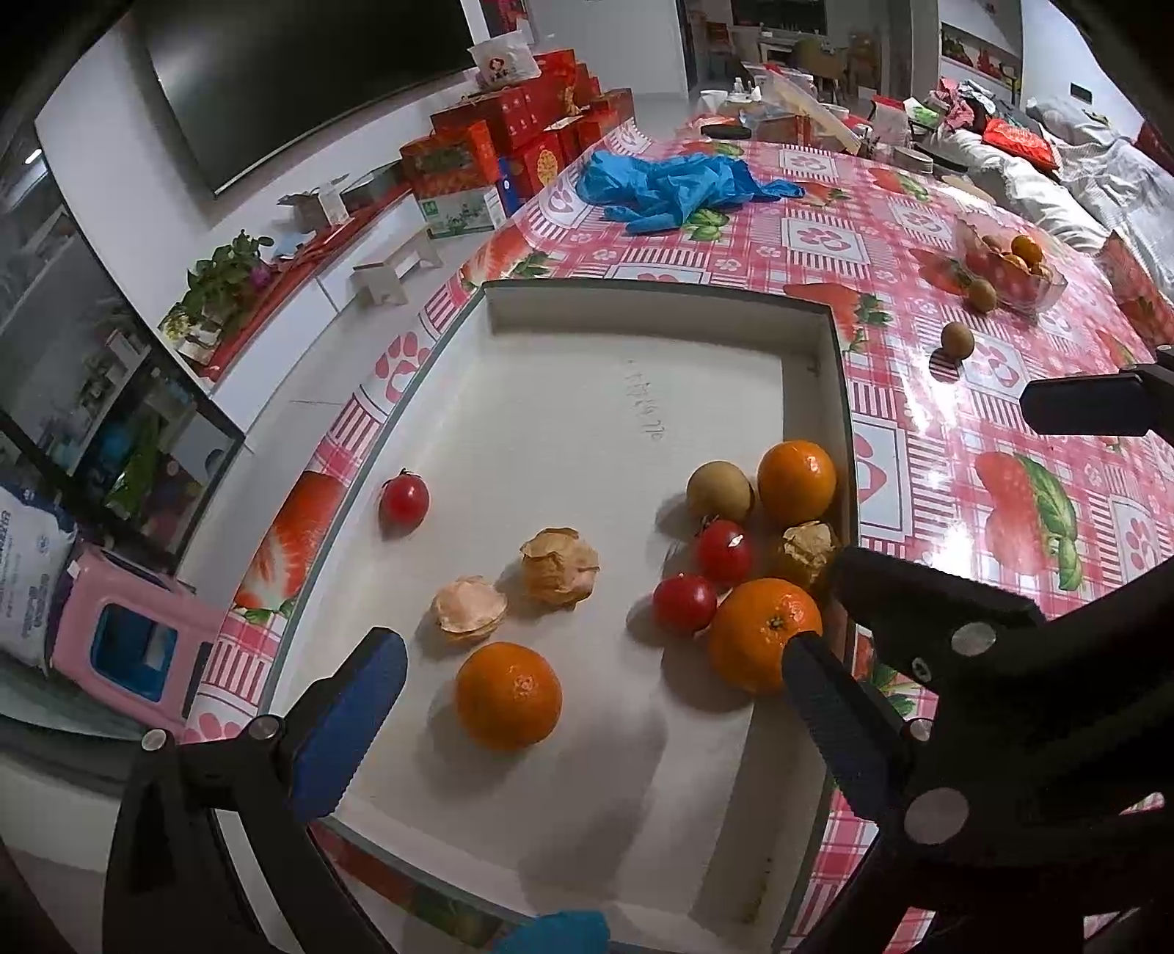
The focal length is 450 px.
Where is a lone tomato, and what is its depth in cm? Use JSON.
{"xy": [402, 500], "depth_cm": 19.8}
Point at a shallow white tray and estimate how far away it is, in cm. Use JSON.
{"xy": [588, 293], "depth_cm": 24.5}
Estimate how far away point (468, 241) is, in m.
1.579
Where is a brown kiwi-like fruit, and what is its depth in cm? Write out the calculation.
Location: (720, 491)
Endpoints: (687, 486), (756, 496)
Span in the image = √((756 - 687)² + (496 - 486)²) = 70 px
True span ≈ 2.8 cm
Depth = focal length × true span / span in the image = 450 × 2.8 / 70 = 18.0 cm
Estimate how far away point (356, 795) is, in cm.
14.5
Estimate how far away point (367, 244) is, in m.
1.331
